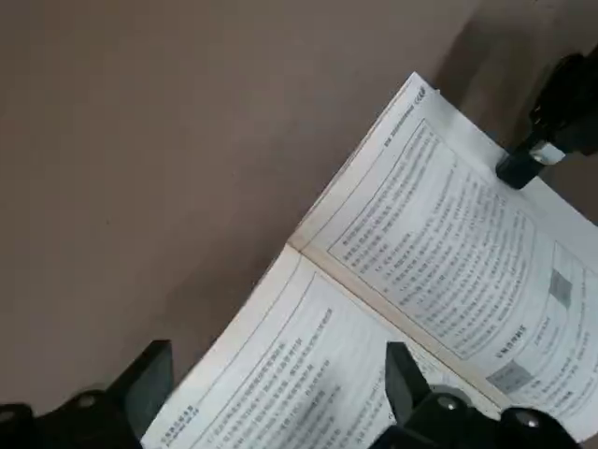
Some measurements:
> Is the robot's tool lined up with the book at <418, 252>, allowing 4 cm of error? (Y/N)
N
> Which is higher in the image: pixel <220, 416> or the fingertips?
the fingertips
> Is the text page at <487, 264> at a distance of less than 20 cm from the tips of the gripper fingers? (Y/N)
Y
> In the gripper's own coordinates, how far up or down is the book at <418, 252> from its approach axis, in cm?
3 cm up
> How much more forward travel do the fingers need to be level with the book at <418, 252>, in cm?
7 cm
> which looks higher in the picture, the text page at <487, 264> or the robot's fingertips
the text page at <487, 264>
